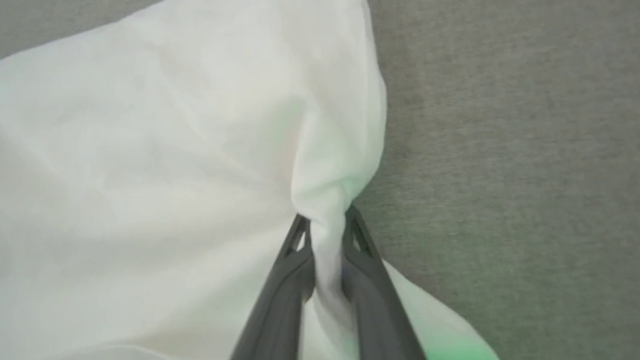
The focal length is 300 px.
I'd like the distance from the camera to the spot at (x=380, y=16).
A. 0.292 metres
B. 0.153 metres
B.
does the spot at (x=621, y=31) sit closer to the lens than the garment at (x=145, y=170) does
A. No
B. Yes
B.
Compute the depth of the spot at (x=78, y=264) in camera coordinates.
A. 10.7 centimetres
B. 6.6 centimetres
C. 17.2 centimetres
C.
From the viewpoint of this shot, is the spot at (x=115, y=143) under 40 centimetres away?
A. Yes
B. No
A.
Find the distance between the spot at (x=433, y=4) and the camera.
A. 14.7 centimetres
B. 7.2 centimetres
A.
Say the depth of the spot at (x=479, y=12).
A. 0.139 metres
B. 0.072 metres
A.
